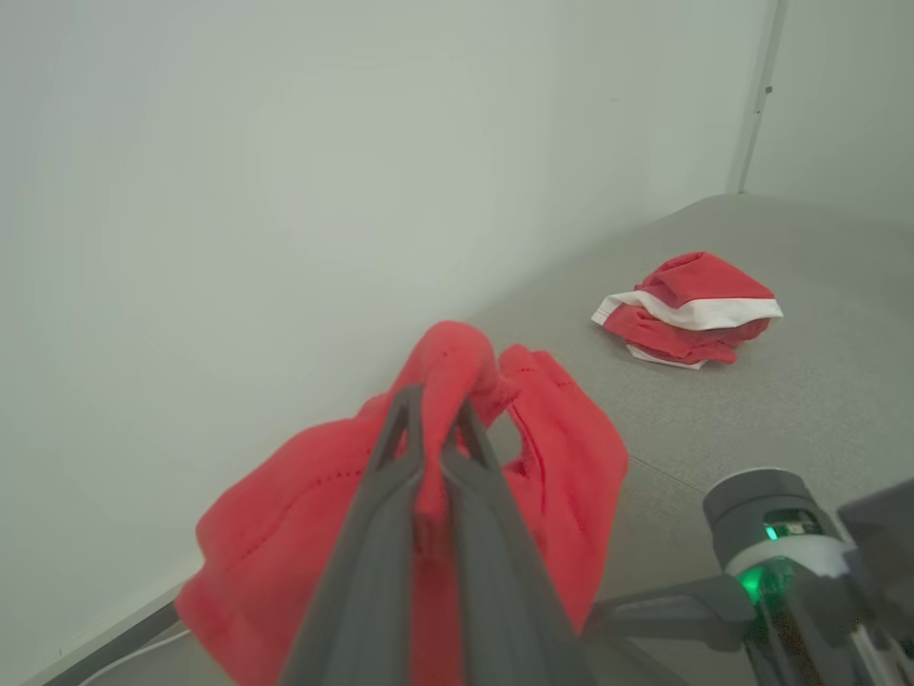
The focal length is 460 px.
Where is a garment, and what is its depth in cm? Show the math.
Position in the image: (699, 308)
Edge pixels: (640, 357), (735, 267)
Size in pixels = √((735 − 640)² + (357 − 267)²) = 131 px
Actual size ≈ 13.4 cm
Distance from the camera = focal length × actual size ÷ size in pixels = 460 × 13.4 ÷ 131 = 47.1 cm
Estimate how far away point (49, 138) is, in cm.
38.6
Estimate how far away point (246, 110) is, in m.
0.49
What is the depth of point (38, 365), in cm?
44.4
